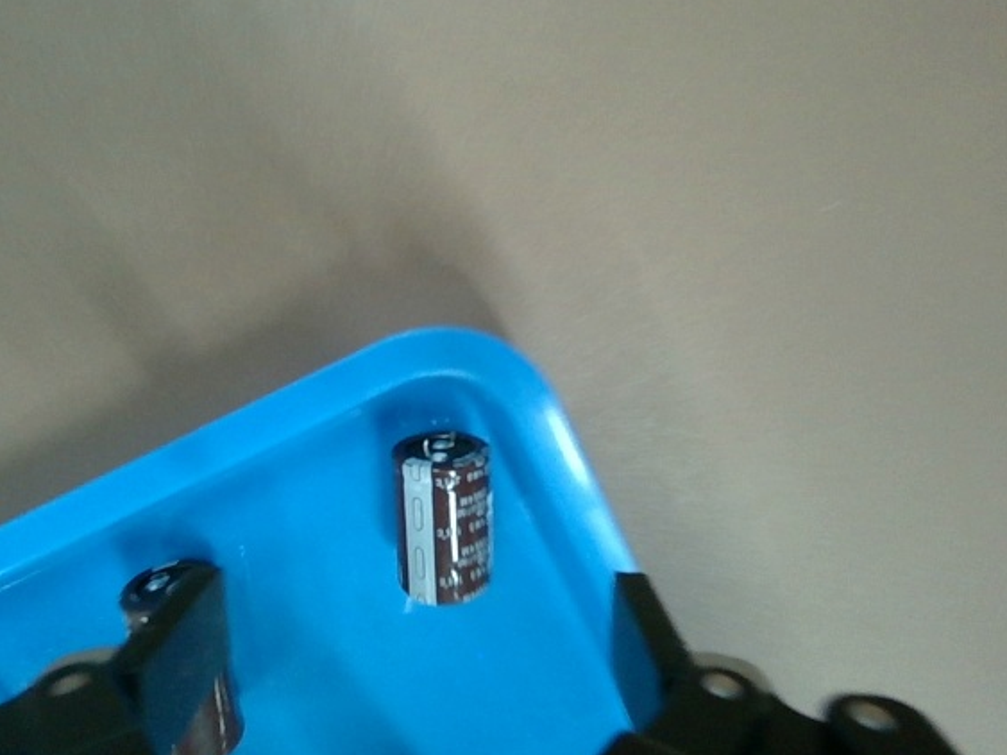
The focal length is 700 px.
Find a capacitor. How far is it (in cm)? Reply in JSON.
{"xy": [442, 467], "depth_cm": 20.2}
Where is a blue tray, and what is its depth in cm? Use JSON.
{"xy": [358, 678], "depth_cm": 24.3}
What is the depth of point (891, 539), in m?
0.243
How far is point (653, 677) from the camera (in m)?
0.117
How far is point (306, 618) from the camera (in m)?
0.235
